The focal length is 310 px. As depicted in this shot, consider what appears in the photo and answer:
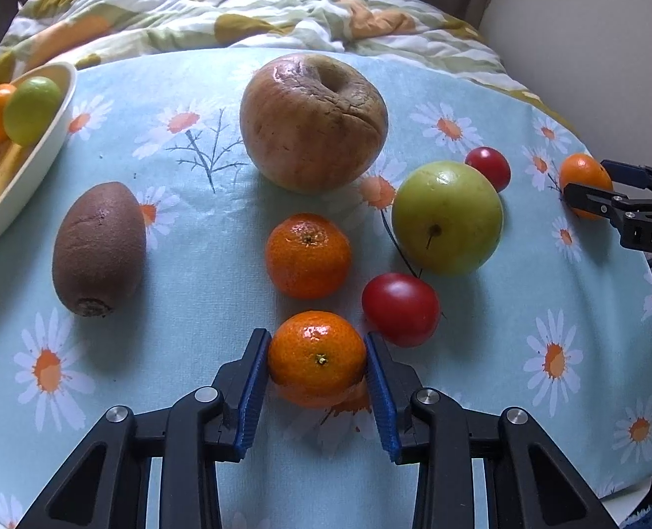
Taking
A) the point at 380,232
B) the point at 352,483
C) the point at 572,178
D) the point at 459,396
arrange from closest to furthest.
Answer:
the point at 352,483
the point at 459,396
the point at 380,232
the point at 572,178

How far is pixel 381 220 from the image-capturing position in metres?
0.159

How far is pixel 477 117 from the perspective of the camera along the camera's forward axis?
0.710 feet

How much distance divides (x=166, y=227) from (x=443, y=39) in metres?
0.866

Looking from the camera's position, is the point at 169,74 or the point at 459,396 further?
the point at 169,74

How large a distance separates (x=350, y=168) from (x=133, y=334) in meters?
0.122

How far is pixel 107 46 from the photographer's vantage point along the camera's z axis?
1.309ft

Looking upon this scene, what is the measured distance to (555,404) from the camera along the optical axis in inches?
5.20

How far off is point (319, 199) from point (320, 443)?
0.119 metres

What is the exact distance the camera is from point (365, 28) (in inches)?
22.21

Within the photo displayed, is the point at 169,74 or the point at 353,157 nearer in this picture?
the point at 353,157

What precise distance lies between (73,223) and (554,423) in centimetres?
27.2

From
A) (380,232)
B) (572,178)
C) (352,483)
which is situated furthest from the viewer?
(572,178)

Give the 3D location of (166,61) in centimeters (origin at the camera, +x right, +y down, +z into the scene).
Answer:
(-13.6, -17.5, 19.3)

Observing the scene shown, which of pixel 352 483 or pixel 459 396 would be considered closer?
pixel 352 483

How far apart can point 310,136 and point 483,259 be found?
0.293 feet

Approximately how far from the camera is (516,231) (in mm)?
174

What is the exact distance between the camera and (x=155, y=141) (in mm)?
158

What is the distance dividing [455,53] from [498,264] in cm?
73.3

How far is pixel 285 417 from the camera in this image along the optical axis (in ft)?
0.379

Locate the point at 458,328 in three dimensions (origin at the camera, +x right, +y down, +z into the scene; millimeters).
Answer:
(67, 33, 142)

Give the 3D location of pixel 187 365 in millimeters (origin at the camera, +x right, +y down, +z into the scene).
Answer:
(-59, 44, 117)

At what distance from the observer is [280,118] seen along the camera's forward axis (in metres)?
0.107
